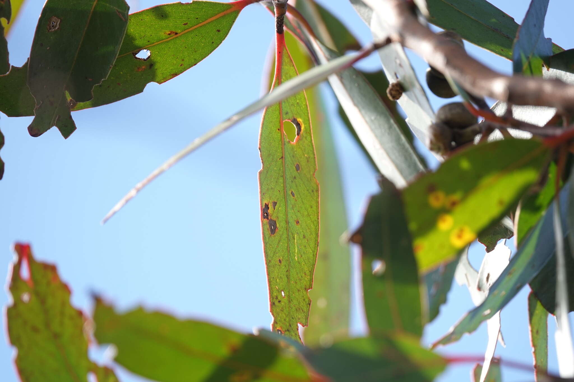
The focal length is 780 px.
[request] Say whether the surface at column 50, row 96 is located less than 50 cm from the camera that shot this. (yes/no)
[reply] yes
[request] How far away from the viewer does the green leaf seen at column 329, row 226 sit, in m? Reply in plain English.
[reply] The green leaf seen at column 329, row 226 appears at a camera distance of 0.294 m.
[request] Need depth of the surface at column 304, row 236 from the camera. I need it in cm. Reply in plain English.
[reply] The camera sees the surface at column 304, row 236 at a depth of 32.3 cm.
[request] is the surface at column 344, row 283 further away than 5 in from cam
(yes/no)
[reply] yes
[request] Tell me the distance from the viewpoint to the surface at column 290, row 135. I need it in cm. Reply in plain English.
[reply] Looking through the camera, the surface at column 290, row 135 is about 34.1 cm away.
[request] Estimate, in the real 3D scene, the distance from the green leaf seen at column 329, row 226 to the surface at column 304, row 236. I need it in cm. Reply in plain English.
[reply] The straight-line distance between the green leaf seen at column 329, row 226 and the surface at column 304, row 236 is 3.1 cm.
